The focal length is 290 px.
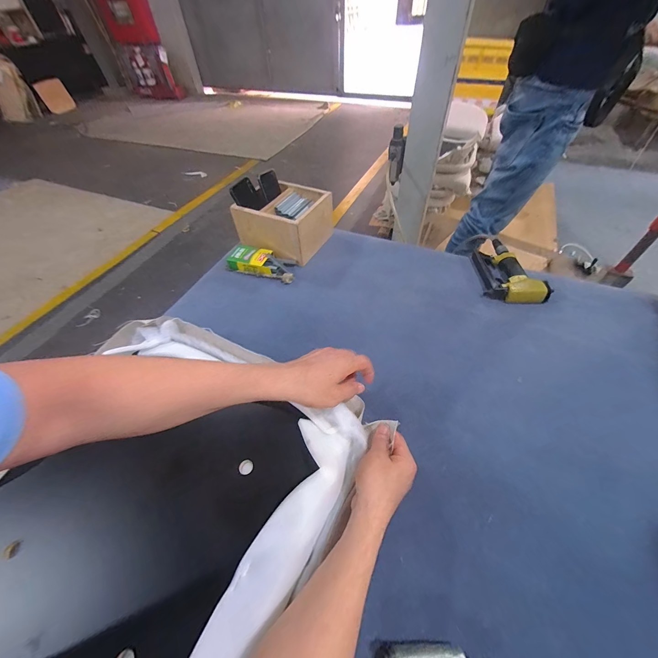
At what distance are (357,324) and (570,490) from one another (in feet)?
1.53

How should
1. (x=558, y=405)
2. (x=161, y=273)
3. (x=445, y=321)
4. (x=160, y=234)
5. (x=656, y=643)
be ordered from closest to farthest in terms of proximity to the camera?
(x=656, y=643) → (x=558, y=405) → (x=445, y=321) → (x=161, y=273) → (x=160, y=234)

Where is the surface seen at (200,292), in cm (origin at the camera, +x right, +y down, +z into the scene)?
(-33.6, -9.5, 76.1)

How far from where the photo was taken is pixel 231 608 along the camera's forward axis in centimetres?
33.5

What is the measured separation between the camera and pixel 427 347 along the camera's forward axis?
25.05 inches

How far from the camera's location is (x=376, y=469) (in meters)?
0.38

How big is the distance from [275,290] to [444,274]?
45.8 cm

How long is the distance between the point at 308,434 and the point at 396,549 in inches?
7.94

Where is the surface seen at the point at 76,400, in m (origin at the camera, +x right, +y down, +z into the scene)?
(-0.248, 0.070, 0.284)

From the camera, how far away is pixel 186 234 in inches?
90.63

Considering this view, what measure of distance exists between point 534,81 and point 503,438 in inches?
35.65

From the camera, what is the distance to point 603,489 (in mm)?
448

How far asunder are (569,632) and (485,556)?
0.11m

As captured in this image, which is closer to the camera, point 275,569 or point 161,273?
point 275,569

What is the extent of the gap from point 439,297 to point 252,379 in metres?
0.55

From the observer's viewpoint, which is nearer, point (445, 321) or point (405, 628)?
point (405, 628)

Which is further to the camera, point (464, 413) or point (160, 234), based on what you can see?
point (160, 234)

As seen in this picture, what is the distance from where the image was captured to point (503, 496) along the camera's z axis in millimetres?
443

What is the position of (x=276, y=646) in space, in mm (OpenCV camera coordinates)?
(-51, 310, 283)

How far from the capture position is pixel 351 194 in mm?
2675

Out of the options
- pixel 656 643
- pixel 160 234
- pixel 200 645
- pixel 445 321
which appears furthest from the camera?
pixel 160 234

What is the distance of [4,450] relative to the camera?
0.24 m

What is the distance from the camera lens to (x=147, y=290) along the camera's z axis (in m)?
1.99
